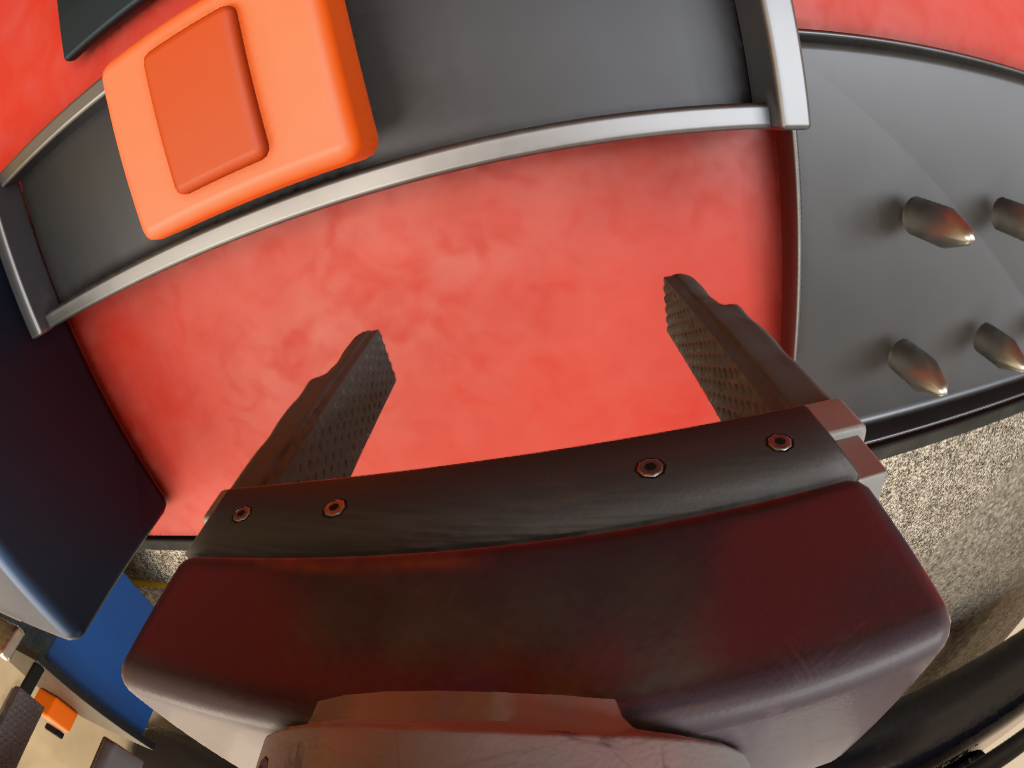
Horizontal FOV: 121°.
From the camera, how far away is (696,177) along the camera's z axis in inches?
9.36

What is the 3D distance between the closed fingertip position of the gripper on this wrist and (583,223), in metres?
0.103

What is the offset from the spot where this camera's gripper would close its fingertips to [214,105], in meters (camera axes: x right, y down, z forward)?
(-0.119, -0.087, -0.044)

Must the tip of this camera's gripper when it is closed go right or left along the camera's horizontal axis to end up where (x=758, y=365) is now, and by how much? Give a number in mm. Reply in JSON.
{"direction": "right", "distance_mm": 54}

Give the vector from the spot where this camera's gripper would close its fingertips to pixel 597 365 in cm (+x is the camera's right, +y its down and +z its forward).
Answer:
(4.9, 0.9, 11.3)

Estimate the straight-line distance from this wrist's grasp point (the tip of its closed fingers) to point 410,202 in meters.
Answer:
0.120

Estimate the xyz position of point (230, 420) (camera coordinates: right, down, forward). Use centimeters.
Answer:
(-21.7, 2.8, 32.9)

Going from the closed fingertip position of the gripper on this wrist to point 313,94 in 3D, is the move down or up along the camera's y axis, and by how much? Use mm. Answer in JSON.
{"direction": "up", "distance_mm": 86}

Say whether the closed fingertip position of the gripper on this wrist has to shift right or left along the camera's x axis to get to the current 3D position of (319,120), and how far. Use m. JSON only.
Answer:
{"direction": "left", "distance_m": 0.076}

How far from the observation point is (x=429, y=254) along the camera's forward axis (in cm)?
26.6

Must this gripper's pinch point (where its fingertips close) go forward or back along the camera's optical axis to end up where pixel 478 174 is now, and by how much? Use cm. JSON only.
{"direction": "forward", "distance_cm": 5.8}

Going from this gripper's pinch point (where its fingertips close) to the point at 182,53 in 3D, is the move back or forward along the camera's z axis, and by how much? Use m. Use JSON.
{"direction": "back", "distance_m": 0.057}

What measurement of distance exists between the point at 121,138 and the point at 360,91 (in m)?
0.116

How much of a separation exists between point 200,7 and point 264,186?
87 mm

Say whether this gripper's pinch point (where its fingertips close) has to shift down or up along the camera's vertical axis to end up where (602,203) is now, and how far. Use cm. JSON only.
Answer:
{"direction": "up", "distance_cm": 7.8}

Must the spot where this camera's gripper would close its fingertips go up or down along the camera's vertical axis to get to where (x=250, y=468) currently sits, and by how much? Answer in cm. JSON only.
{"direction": "down", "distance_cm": 4.3}

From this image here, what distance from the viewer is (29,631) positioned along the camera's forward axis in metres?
1.122

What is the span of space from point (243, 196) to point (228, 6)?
0.081 metres

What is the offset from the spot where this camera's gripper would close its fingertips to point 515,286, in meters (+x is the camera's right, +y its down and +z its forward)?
(-0.002, -0.035, 0.090)

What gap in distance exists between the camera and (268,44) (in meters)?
0.135
